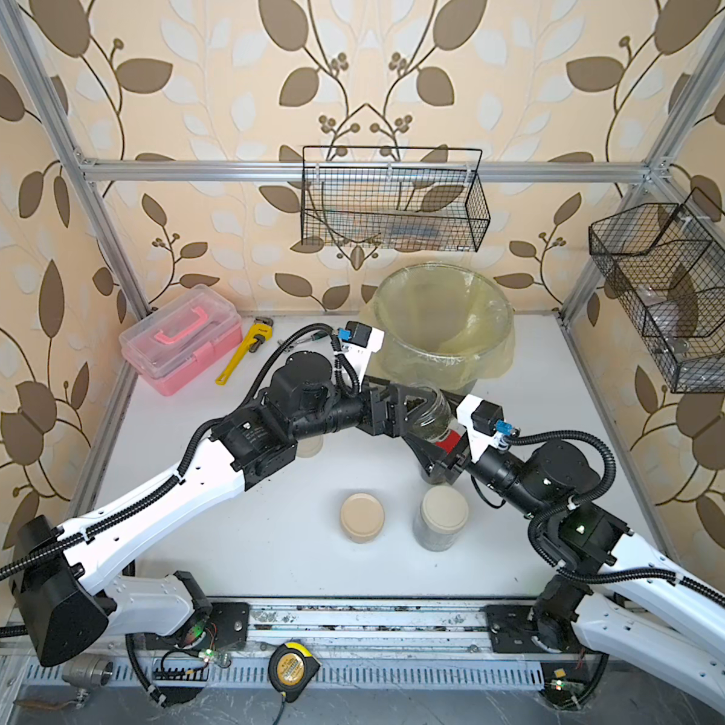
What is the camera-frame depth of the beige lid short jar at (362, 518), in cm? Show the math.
Opposite edges: (339, 518), (385, 518)
Actual span ≈ 8.5 cm
Span in pixels = 385 − 339 = 46 px
Focal length ≈ 440 px
Distance from the camera = focal length × actual span ÷ span in pixels = 440 × 8.5 ÷ 46 = 81.3 cm
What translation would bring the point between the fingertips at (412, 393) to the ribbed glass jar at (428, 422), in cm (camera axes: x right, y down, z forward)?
1.4, 3.7, -4.4
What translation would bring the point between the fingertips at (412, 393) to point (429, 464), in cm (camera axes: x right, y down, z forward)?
1.8, 9.8, -3.1
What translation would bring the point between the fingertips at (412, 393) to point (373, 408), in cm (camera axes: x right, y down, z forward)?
-6.6, 1.4, -8.6
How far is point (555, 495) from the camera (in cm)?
51.9
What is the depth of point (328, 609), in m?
0.79
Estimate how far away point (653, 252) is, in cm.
90.5
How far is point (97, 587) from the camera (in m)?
0.42
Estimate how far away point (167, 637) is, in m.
0.64
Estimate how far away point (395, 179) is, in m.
0.93
